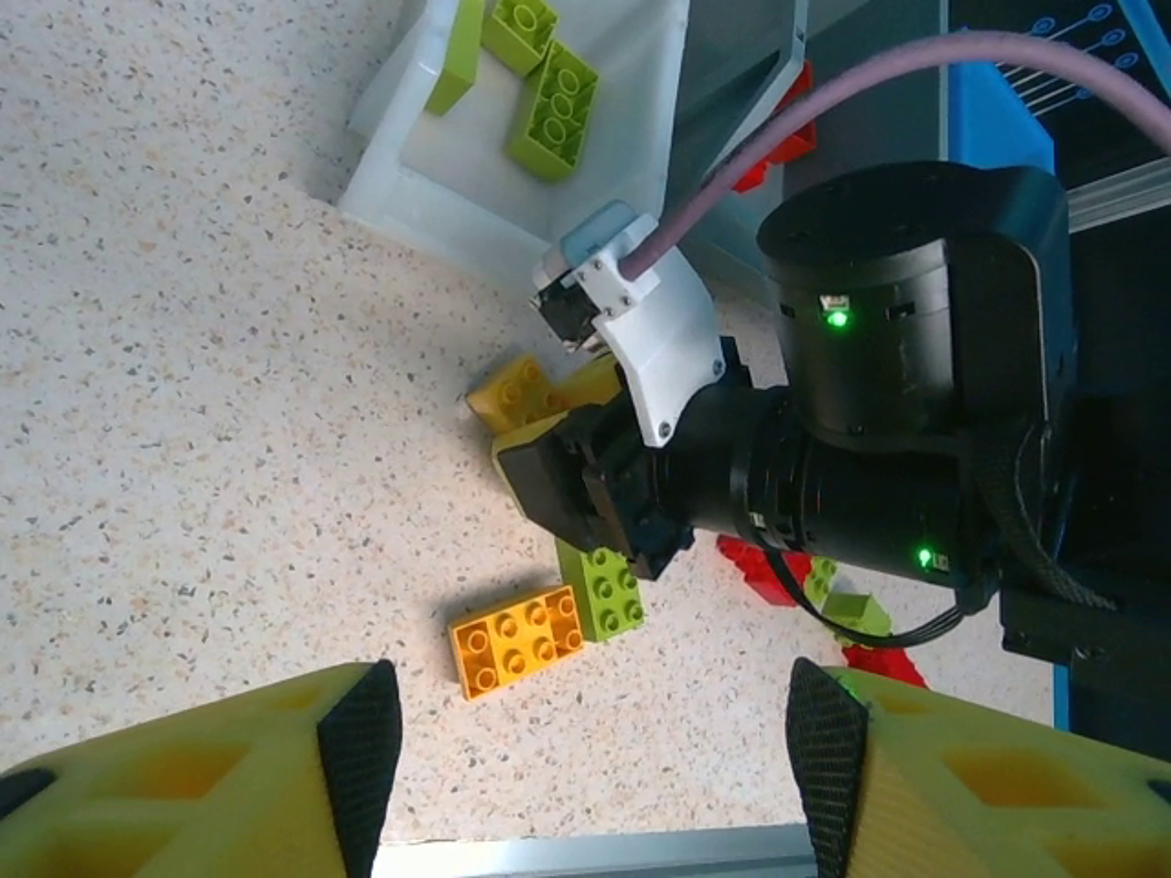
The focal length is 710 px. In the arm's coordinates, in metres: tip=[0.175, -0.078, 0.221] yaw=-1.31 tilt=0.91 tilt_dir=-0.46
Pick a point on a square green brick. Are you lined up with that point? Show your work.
Square green brick: at (518, 28)
Going straight down, the gripper lands at: (220, 606)
Gap right in the image ~ 0.106 m
Gap up in the image ~ 0.275 m
Image right, in the arm's axes = (cos(yaw), sin(yaw)) = (cos(-1.31), sin(-1.31)) = (0.258, -0.966)
Image up, in the arm's axes = (-sin(yaw), cos(yaw)) = (0.966, 0.258)
Move = gap right * image right + gap up * image up = 0.106 * (0.258, -0.966) + 0.275 * (0.966, 0.258) = (0.293, -0.031) m
Target = tip + move = (0.175, -0.078) + (0.293, -0.031) = (0.468, -0.109) m
Distance to move = sqrt(0.293**2 + (-0.031)**2) = 0.295 m
Lined up (within 0.02 m)? 0.295 >= 0.02, so no
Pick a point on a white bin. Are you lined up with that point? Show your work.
White bin: at (441, 163)
Going straight down, the gripper lands at: (220, 606)
Gap right in the image ~ 0.080 m
Gap up in the image ~ 0.202 m
Image right, in the arm's axes = (cos(yaw), sin(yaw)) = (cos(-1.31), sin(-1.31)) = (0.258, -0.966)
Image up, in the arm's axes = (-sin(yaw), cos(yaw)) = (0.966, 0.258)
Move = gap right * image right + gap up * image up = 0.080 * (0.258, -0.966) + 0.202 * (0.966, 0.258) = (0.216, -0.025) m
Target = tip + move = (0.175, -0.078) + (0.216, -0.025) = (0.391, -0.103) m
Distance to move = sqrt(0.216**2 + (-0.025)**2) = 0.217 m
Lined up (within 0.02 m)? 0.217 >= 0.02, so no
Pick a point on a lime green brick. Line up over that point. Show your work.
Lime green brick: at (551, 123)
Going straight down, the gripper lands at: (220, 606)
Gap right in the image ~ 0.130 m
Gap up in the image ~ 0.233 m
Image right, in the arm's axes = (cos(yaw), sin(yaw)) = (cos(-1.31), sin(-1.31)) = (0.258, -0.966)
Image up, in the arm's axes = (-sin(yaw), cos(yaw)) = (0.966, 0.258)
Move = gap right * image right + gap up * image up = 0.130 * (0.258, -0.966) + 0.233 * (0.966, 0.258) = (0.259, -0.065) m
Target = tip + move = (0.175, -0.078) + (0.259, -0.065) = (0.434, -0.143) m
Distance to move = sqrt(0.259**2 + (-0.065)**2) = 0.267 m
Lined up before the move (within 0.02 m)? 0.267 >= 0.02, so no
